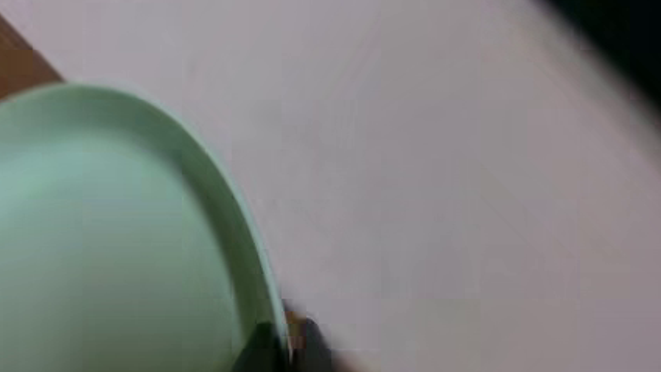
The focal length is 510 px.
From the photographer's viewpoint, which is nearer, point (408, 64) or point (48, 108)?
point (48, 108)

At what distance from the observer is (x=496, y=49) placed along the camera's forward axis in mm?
443

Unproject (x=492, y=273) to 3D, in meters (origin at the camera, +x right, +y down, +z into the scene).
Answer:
(0.153, 0.083, 0.502)

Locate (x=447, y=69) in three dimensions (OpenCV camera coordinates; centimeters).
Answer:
(10.1, -10.2, 45.3)

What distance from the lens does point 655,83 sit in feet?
1.437

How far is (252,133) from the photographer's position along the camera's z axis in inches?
19.78

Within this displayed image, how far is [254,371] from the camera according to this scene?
73 millimetres

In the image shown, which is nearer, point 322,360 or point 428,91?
point 322,360

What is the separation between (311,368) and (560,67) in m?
0.434

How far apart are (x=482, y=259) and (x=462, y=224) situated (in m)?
0.040

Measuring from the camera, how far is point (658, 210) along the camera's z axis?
0.463 metres

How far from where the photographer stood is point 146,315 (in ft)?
0.409

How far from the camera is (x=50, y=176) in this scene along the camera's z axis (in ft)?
0.452

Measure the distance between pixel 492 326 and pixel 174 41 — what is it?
1.390ft

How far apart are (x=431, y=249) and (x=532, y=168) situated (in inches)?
4.66

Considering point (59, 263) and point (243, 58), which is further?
point (243, 58)

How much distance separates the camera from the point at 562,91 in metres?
0.446
